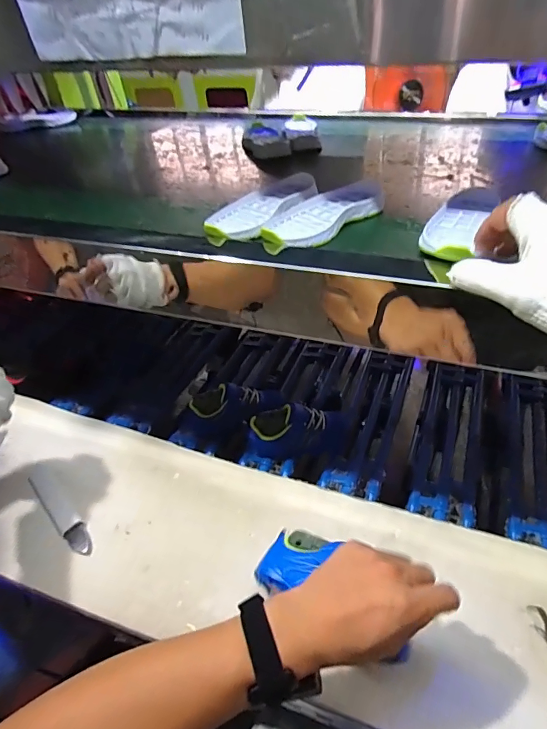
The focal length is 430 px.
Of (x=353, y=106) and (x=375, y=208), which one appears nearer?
(x=375, y=208)

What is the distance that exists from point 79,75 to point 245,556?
4.685ft

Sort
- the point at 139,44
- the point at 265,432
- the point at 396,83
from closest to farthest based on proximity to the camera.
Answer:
the point at 139,44
the point at 265,432
the point at 396,83

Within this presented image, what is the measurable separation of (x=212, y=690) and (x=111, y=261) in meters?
0.585

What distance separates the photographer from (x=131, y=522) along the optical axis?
22.72 inches

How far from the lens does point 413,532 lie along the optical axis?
52.0cm

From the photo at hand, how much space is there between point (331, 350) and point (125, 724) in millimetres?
722

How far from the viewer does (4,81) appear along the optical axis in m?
1.177

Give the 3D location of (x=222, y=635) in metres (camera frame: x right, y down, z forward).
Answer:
(-0.038, 0.207, 0.330)

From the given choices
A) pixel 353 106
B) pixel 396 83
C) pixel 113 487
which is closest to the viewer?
pixel 113 487

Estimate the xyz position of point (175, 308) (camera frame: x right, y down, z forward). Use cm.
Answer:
(-17.4, -9.9, 80.1)

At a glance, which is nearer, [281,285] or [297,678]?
[297,678]

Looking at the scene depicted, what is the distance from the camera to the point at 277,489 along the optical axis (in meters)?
0.589

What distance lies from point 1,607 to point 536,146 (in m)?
1.124

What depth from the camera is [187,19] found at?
0.444m

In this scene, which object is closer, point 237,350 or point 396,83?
point 237,350

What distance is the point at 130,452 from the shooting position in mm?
654

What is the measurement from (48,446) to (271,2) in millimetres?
630

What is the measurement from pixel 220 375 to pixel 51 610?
48.1 centimetres

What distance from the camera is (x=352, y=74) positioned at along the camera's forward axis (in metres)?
1.448

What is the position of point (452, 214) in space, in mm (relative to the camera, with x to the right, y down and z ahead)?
(209, -174, 488)

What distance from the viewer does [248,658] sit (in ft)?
1.050

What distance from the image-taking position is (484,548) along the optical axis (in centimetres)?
49.1
